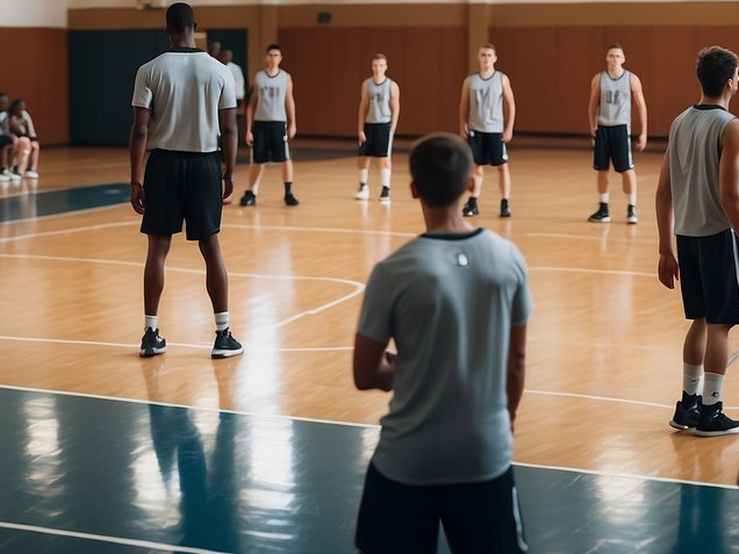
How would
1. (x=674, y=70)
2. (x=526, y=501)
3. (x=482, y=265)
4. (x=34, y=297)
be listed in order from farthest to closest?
1. (x=674, y=70)
2. (x=34, y=297)
3. (x=526, y=501)
4. (x=482, y=265)

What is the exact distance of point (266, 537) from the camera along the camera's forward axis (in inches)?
191

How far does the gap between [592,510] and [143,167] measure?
3.80 m

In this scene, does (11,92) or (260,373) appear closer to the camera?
(260,373)

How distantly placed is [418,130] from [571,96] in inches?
120

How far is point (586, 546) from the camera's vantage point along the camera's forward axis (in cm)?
471

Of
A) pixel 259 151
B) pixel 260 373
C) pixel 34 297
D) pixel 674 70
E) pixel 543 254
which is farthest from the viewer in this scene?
pixel 674 70

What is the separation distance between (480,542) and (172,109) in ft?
15.5

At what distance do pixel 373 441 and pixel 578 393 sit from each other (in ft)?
4.63

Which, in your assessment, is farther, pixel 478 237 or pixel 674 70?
pixel 674 70

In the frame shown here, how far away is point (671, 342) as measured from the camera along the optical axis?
27.2ft

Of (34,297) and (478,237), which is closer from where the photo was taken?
(478,237)

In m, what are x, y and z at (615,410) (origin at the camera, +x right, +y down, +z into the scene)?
(1.18, 0.64, 6.64)

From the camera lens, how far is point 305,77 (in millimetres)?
26756

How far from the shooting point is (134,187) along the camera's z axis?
7.49 meters

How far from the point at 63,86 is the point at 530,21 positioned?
30.7ft

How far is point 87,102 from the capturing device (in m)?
27.4

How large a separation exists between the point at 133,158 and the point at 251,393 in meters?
1.44

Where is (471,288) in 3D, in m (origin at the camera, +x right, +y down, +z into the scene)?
(0.24, 0.03, 3.18)

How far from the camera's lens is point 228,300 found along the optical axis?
356 inches

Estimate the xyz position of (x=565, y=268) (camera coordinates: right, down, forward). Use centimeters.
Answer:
(159, -7, 1117)

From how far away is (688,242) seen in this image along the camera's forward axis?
20.0 ft

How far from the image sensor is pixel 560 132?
83.0 ft
